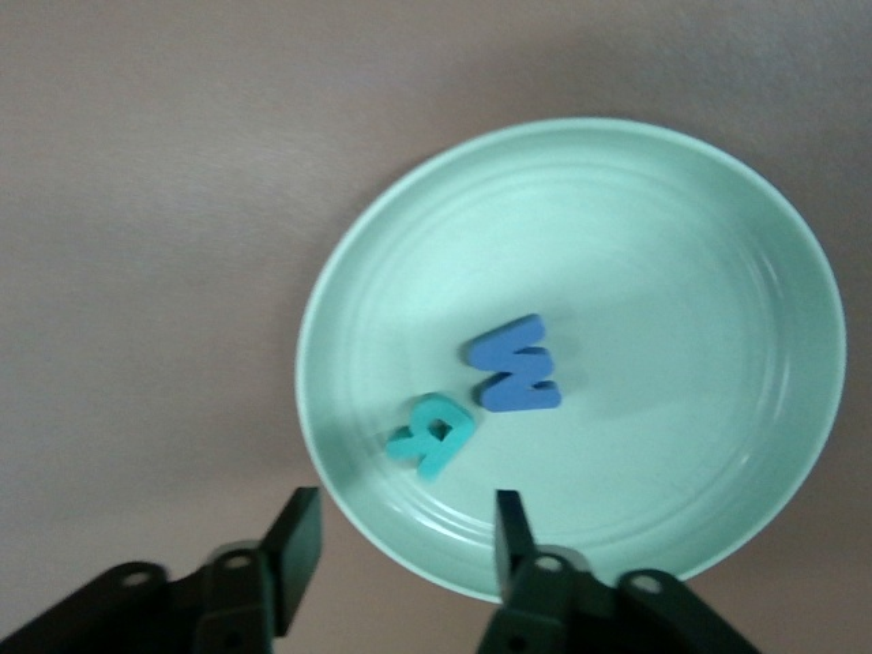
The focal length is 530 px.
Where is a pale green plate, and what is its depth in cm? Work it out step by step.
Pixel: (763, 273)
Opposite edges: (296, 387), (844, 323)
Size in the image = √((844 - 296)² + (387 - 323)²) = 552 px
True size ≈ 19.7 cm
Distance from the camera = focal length · true size / size in the image = 530 · 19.7 / 552 = 18.9 cm
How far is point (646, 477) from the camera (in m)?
0.23
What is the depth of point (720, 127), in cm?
18.8
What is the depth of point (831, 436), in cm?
22.7
